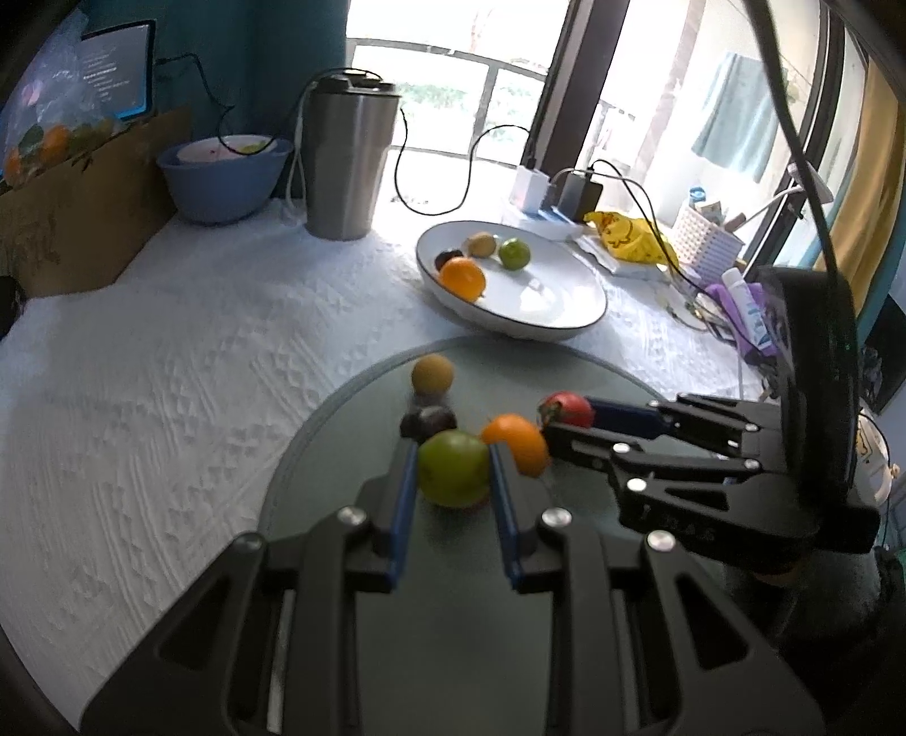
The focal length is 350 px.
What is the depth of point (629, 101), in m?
1.340
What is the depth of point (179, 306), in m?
0.207
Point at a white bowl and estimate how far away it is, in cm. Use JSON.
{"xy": [552, 300], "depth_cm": 30.7}
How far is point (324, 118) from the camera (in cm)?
22.6
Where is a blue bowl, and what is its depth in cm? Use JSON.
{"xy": [218, 192], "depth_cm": 25.8}
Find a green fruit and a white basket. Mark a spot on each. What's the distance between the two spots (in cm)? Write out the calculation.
Green fruit: pixel (454, 461), depth ≈ 11.4 cm
White basket: pixel (702, 246), depth ≈ 40.0 cm
Offset across the image ≈ 43.7 cm
Depth offset = 40.0 - 11.4 = 28.6 cm
Distance = √(offset across the image² + depth offset²) = √(43.7² + 28.6²) = 52.2 cm
